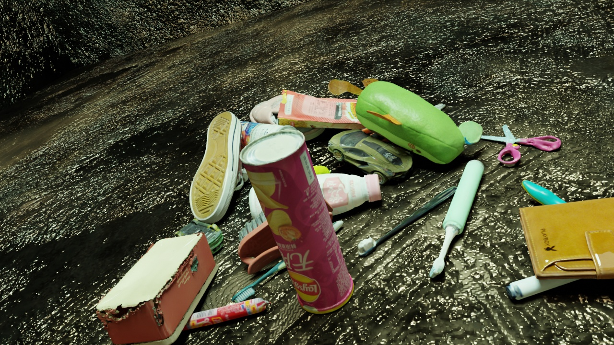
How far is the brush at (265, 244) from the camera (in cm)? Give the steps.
Edge pixels: (240, 260), (326, 201)
Real size parallel to the image plane ≈ 14.3 cm
Size in the image = √((326 − 240)² + (260 − 201)²) = 104 px
Focal length ≈ 440 px
Depth = focal length × real size ÷ size in the image = 440 × 14.3 ÷ 104 = 60.5 cm
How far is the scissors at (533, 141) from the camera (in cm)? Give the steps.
Edge pixels: (498, 159), (557, 137)
Real size parallel to the image plane ≈ 9.9 cm
Size in the image = √((557 − 498)² + (159 − 137)²) = 63 px
Depth = focal length × real size ÷ size in the image = 440 × 9.9 ÷ 63 = 69.1 cm
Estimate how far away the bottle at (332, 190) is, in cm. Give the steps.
Edge pixels: (248, 196), (381, 192)
Real size parallel to the image plane ≈ 20.3 cm
Size in the image = √((381 − 248)² + (196 − 192)²) = 133 px
Depth = focal length × real size ÷ size in the image = 440 × 20.3 ÷ 133 = 67.2 cm
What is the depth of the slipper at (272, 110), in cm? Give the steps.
Edge pixels: (254, 106), (324, 130)
Real size parallel to the image plane ≈ 17.1 cm
Size in the image = √((324 − 254)² + (130 − 106)²) = 74 px
Depth = focal length × real size ÷ size in the image = 440 × 17.1 ÷ 74 = 101.7 cm
